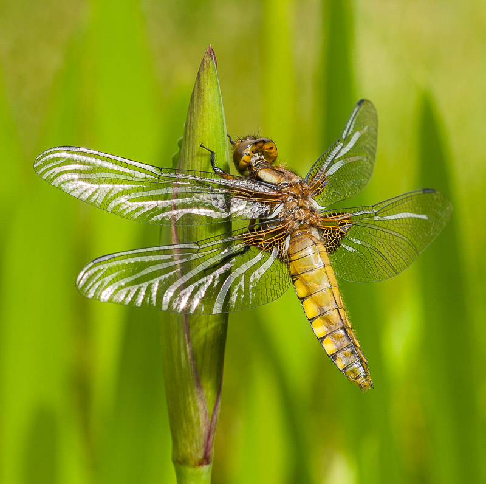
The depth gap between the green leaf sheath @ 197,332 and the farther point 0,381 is 24 mm.
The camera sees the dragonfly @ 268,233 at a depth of 125 mm.
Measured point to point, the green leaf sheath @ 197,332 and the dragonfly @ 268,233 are 26 mm apart.
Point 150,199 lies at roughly 119 mm from the camera.
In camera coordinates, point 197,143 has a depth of 107 mm.
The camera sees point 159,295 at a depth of 110 mm.
